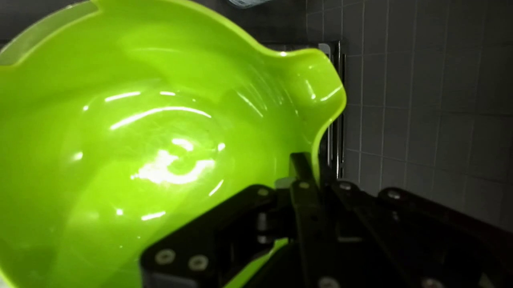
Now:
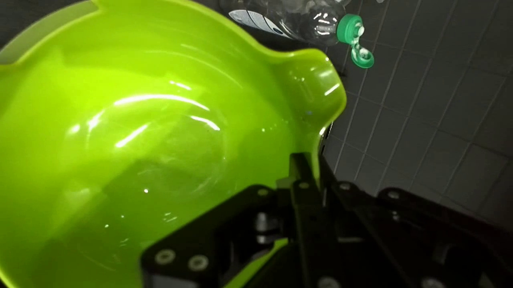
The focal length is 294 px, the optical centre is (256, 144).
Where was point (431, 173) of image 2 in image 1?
[455, 96]
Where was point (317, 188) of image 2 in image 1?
on the gripper
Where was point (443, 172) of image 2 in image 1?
[466, 89]
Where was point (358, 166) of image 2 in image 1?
[381, 122]
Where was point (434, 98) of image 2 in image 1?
[432, 21]
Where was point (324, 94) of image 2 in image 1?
moved
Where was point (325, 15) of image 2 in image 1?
out of view
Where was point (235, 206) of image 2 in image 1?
on the gripper
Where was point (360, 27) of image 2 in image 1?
out of view
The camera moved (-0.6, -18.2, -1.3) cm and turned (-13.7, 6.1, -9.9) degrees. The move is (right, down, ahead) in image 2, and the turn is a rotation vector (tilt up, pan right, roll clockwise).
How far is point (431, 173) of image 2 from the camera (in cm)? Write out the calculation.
Same point in image 1: (455, 96)
Lens distortion: small
Corrected for the turn = (455, 96) rotated by (13.7, -6.1, 9.9) degrees = (432, 59)
Parallax in y = 59 - 173 = -114 px
Pixels from centre = 59 - 144 = -85 px
Depth = (focal length × move down - pixels from centre × move ahead) / parallax = (294 × (-18.2) - (-85) × (-1.3)) / (-114) = (-5350.8 - 110.5) / (-114) = -5461.3 / (-114) = 47.9 cm
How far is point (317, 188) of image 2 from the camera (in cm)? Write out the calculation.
Same point in image 1: it moves with the camera, so can't triangulate
Depth by eye ≈ 12.6 cm
